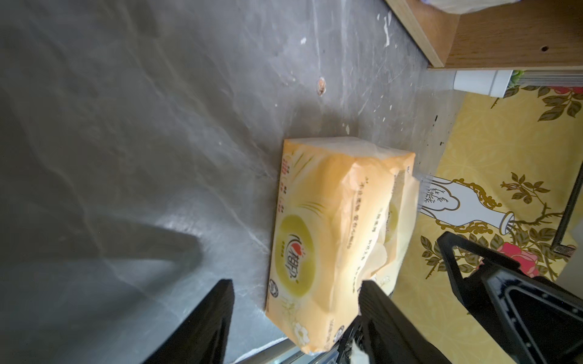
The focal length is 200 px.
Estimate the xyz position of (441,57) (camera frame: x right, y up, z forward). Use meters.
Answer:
(0.180, 0.135, 0.246)

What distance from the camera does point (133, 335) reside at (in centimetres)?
8.8

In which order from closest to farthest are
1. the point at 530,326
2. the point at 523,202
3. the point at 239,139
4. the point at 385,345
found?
the point at 385,345, the point at 239,139, the point at 530,326, the point at 523,202

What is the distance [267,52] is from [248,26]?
0.013m

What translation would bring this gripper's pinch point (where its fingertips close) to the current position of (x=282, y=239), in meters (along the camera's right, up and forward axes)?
(-0.006, 0.015, 0.029)

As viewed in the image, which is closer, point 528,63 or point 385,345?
point 385,345

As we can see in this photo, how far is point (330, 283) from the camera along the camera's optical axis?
100 millimetres

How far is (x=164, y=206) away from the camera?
0.082 m

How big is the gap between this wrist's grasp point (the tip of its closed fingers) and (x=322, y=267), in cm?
1.8

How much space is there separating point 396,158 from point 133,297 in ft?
0.485

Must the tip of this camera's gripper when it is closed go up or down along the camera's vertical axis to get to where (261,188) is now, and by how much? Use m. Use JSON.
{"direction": "up", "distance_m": 0.044}

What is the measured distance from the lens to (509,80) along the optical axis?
40.5cm

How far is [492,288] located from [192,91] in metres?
0.231

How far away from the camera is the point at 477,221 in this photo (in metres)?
0.602

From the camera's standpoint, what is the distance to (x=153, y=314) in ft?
0.301

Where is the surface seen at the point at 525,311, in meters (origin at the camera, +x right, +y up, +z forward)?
(0.169, -0.092, 0.148)

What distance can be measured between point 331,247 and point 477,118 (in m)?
0.858

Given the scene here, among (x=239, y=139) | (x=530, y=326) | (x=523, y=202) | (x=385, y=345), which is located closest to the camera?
(x=385, y=345)

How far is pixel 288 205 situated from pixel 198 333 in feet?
0.217

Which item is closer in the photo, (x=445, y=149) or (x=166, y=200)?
(x=166, y=200)

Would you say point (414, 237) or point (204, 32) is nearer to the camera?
point (204, 32)

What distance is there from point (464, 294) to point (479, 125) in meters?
0.686

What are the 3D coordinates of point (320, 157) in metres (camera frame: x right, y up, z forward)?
(0.013, 0.009, 0.098)

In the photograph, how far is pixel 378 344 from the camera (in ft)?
0.260

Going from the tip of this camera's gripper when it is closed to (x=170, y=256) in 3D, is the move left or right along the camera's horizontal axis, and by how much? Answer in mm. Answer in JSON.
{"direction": "left", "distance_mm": 55}

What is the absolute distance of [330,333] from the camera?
0.111m

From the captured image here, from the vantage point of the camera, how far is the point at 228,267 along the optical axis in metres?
0.117
